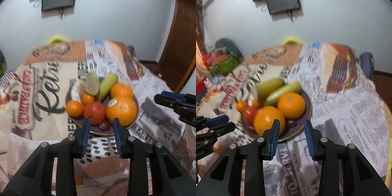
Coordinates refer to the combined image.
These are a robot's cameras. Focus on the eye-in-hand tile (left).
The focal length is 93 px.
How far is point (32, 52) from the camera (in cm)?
34.2
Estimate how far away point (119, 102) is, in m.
0.181
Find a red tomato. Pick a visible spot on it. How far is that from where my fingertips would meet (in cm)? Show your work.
Where the fingertips would meet: pixel (101, 121), depth: about 13.1 cm
Red tomato: pixel (94, 112), depth: about 17.3 cm
Ahead = object depth - fingertip depth = 17.3 - 13.1 = 4.2 cm
Right of the fingertips: about -1.4 cm
Down from the fingertips: about -0.6 cm
Total distance = sqrt(ahead^2 + right^2 + down^2) = sqrt(4.2^2 + (-1.4)^2 + (-0.6)^2) = 4.5 cm
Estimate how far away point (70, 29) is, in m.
0.908
